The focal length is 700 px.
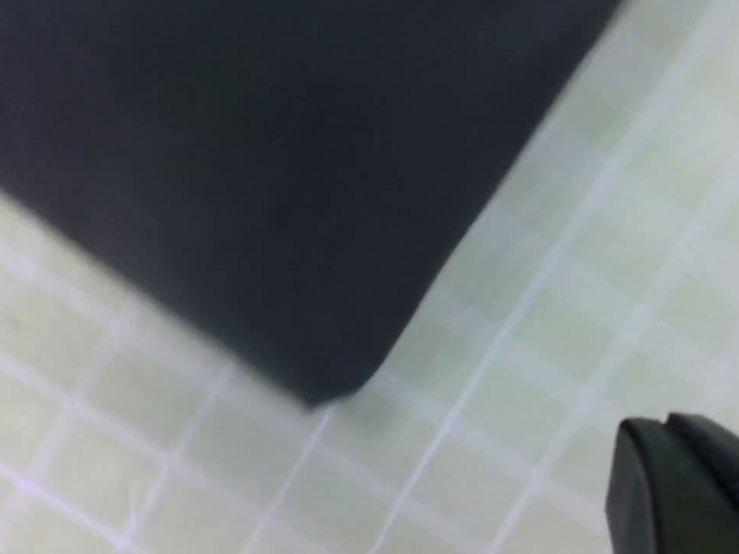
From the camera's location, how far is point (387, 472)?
313mm

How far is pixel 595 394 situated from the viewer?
0.307m

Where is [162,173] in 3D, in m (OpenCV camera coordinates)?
(-0.086, -0.043, 0.298)

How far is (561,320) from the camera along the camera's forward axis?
305mm

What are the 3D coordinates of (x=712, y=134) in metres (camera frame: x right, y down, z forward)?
(0.145, -0.061, 0.292)

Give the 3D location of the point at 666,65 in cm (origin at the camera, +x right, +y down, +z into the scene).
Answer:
(12.4, -8.8, 28.8)

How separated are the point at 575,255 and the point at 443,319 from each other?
64 mm

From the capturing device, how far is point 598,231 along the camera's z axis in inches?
11.80

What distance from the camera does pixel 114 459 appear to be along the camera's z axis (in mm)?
317

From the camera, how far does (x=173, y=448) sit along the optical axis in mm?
316

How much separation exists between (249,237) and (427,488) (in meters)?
0.137

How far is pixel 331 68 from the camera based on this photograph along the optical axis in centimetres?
28.7

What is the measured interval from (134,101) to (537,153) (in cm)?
16.8

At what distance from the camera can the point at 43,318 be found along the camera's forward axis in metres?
0.313

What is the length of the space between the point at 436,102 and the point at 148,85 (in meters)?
0.117

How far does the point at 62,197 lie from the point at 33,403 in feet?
0.303

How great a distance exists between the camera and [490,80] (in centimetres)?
28.4

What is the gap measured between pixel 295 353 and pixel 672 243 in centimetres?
17.1
